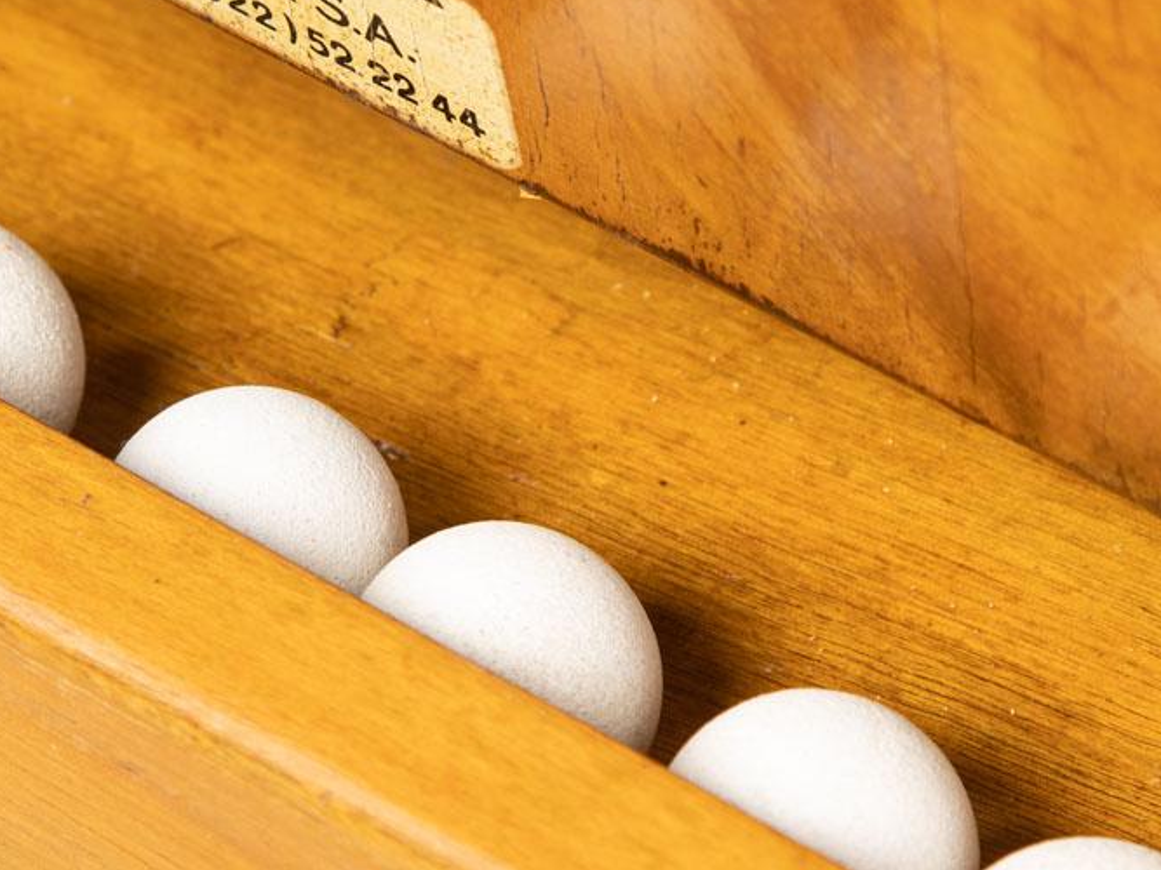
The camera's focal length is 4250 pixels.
The white ball at (x=845, y=787) and the row of white balls at (x=444, y=575) sit about 53mm from each other.
The surface at (x=1026, y=587) appears at a camera distance of 510mm.
Seen from the camera, the row of white balls lies at a depth of 486mm.
The distance from the camera to the white ball at (x=845, y=787) is 466mm.
In this image, the depth of the surface at (x=862, y=604) is roughly 510mm.
The image puts the surface at (x=11, y=642) at a depth of 467mm.
